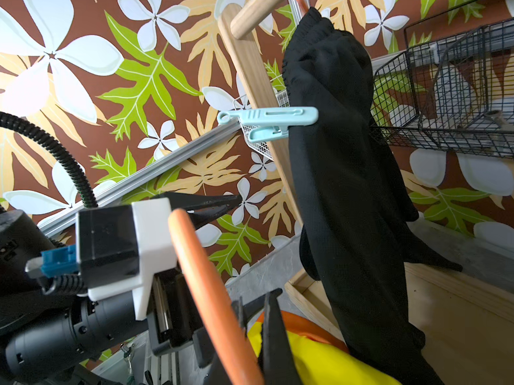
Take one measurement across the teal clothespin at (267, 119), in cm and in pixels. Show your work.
Real span ~ 2.6 cm
Edge pixels: (267, 107), (269, 140)
Span in the image = sqrt((269 - 267)**2 + (140 - 107)**2) = 33 px
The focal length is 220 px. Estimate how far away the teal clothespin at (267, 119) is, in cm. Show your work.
Depth = focal length * real span / span in the image = 220 * 2.6 / 33 = 17.3 cm
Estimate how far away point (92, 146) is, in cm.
52.5
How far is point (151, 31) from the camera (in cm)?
51.3
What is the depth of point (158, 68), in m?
0.535
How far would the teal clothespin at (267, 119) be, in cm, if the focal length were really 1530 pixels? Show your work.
Depth = focal length * real span / span in the image = 1530 * 2.6 / 33 = 120.5 cm
